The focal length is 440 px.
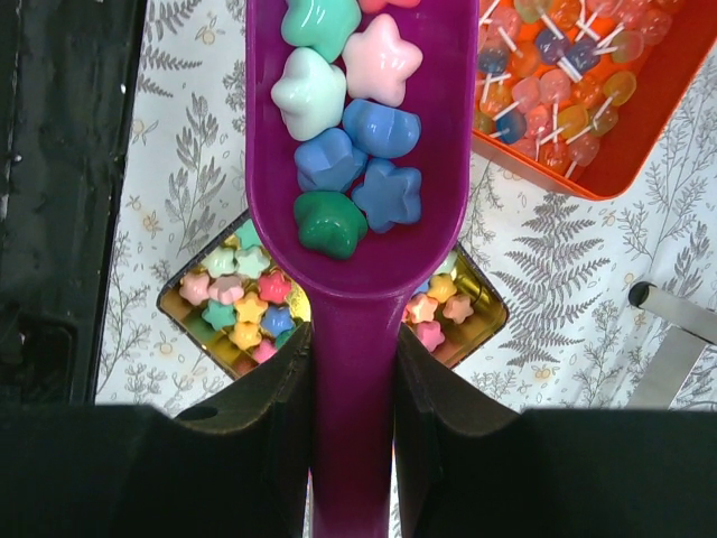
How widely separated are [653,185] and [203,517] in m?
0.401

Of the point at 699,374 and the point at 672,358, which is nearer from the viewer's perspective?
the point at 672,358

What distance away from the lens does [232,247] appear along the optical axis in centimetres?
30.1

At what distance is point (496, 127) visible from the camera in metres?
0.305

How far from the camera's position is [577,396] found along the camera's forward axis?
39.6cm

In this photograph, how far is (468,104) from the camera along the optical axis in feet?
0.357

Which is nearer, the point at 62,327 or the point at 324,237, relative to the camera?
the point at 324,237

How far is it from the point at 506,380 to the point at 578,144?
7.86 inches

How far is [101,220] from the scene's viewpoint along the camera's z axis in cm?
29.9

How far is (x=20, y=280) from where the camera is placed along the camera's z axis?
30.4 centimetres

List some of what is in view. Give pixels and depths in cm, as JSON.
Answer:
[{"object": "purple plastic scoop", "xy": [356, 280], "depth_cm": 11.1}]

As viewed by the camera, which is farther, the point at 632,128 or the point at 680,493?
the point at 632,128

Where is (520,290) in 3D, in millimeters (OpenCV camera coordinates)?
(131, 14, 356)

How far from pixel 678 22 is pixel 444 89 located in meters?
0.293

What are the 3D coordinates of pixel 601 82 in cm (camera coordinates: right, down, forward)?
(17.1, -13.6, 30.8)

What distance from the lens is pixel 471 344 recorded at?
12.34 inches

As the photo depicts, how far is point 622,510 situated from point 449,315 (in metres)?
0.309

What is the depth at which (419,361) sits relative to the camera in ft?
0.342
